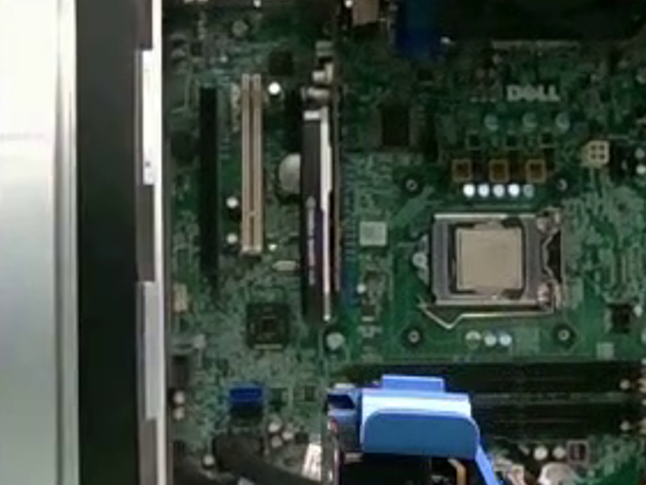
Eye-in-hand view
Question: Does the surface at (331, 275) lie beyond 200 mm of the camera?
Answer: Yes

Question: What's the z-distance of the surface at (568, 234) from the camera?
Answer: About 453 mm.

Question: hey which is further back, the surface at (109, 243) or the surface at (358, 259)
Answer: The surface at (358, 259) is the farther one.

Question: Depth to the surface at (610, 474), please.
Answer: Its depth is about 438 mm.

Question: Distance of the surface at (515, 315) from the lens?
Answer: It's 444 mm away.

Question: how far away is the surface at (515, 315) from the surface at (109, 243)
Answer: Just about 224 mm.

